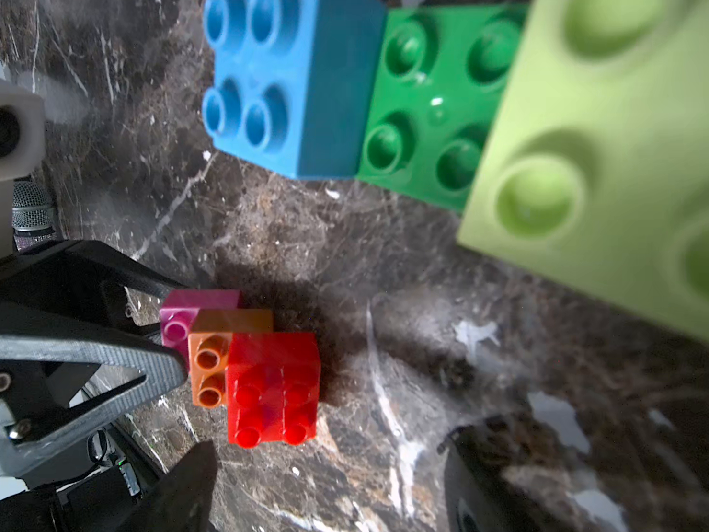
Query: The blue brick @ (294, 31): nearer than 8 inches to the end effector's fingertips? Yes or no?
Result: Yes.
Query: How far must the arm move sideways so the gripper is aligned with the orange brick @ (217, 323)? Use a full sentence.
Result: The left-right offset of the orange brick @ (217, 323) with respect to the end effector is 1.7 inches left.
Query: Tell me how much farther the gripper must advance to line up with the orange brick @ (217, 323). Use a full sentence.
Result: Measured along the approach axis, the fingertips are short of the orange brick @ (217, 323) by 1.6 inches.
